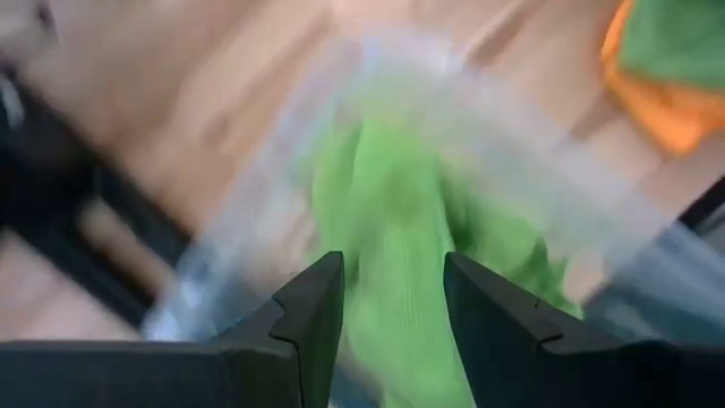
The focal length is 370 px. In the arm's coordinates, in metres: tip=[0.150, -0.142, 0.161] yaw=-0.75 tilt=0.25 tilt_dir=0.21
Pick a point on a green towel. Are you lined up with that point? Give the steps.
Green towel: at (673, 40)
Where the gripper would land: (345, 200)
Offset right in the image ≈ 0.219 m
Offset up in the image ≈ 0.111 m
Image right, in the arm's axes = (cos(yaw), sin(yaw)) = (cos(-0.75), sin(-0.75)) = (0.732, -0.682)
Image up, in the arm's axes = (-sin(yaw), cos(yaw)) = (0.682, 0.732)
Move = offset right × image right + offset up × image up = 0.219 × (0.732, -0.682) + 0.111 × (0.682, 0.732) = (0.236, -0.068) m
Goal = tip + move = (0.150, -0.142) + (0.236, -0.068) = (0.386, -0.210) m
Distance to move = √(0.236² + (-0.068)²) = 0.246 m
Lined up (within 0.02 m)? 0.246 ≥ 0.02, so no
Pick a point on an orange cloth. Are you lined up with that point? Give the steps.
Orange cloth: at (677, 111)
Where the gripper would land: (345, 200)
Offset right in the image ≈ 0.257 m
Offset up in the image ≈ 0.067 m
Image right, in the arm's axes = (cos(yaw), sin(yaw)) = (cos(-0.75), sin(-0.75)) = (0.732, -0.682)
Image up, in the arm's axes = (-sin(yaw), cos(yaw)) = (0.682, 0.732)
Move = offset right × image right + offset up × image up = 0.257 × (0.732, -0.682) + 0.067 × (0.682, 0.732) = (0.234, -0.126) m
Goal = tip + move = (0.150, -0.142) + (0.234, -0.126) = (0.384, -0.268) m
Distance to move = √(0.234² + (-0.126)²) = 0.266 m
Lined up (within 0.02 m)? 0.266 ≥ 0.02, so no
